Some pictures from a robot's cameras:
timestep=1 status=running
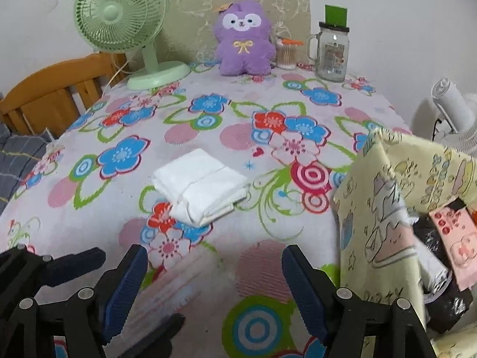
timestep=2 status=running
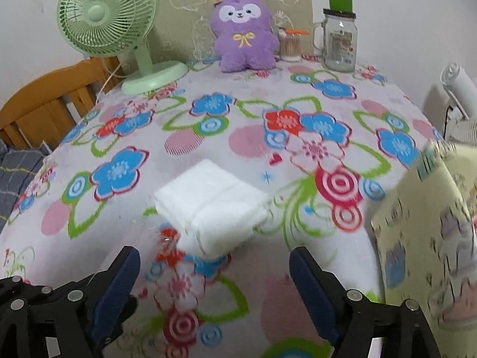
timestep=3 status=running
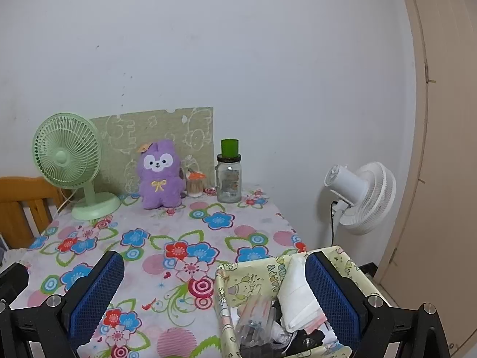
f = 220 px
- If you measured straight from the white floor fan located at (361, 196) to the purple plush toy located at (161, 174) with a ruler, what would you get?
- About 682 millimetres
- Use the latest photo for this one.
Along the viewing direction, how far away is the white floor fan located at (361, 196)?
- About 670 millimetres
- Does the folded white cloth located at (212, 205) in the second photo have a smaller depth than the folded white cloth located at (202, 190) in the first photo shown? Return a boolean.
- True
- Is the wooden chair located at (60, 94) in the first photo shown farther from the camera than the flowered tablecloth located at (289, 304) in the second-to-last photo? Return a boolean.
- True
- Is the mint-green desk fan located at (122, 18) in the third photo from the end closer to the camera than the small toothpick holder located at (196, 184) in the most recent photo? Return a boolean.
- True
